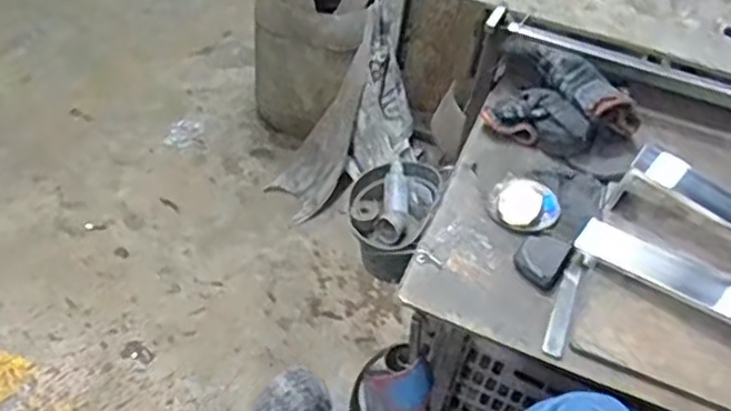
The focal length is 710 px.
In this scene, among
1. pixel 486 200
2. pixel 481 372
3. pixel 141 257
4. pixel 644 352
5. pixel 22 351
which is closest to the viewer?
pixel 644 352

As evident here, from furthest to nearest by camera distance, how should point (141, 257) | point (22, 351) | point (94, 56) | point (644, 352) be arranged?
point (94, 56) > point (141, 257) > point (22, 351) > point (644, 352)

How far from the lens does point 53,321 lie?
1.414 m

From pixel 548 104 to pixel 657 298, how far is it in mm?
281

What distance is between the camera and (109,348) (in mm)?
1383

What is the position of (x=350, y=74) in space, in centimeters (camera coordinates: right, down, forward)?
(-3.4, -29.3, 158.5)

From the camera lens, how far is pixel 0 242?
1538mm

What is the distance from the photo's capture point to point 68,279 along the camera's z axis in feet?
4.882

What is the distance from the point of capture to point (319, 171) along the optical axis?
5.503 feet

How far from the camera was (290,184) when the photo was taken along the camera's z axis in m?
1.708

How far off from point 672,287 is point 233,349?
2.964ft

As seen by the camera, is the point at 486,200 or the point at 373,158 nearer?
the point at 486,200

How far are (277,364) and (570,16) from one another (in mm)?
841

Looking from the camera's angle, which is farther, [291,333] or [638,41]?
[291,333]

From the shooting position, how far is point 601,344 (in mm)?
731

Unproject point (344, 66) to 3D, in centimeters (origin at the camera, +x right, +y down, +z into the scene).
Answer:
(-4.7, -31.6, 160.0)

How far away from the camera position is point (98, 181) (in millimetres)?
1687

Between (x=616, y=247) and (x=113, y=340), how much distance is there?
39.73 inches

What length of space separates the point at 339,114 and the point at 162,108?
0.541 metres

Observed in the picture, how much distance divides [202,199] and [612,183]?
1068 millimetres

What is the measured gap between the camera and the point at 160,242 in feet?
5.207

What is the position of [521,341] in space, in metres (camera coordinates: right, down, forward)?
(0.161, 0.140, 0.728)
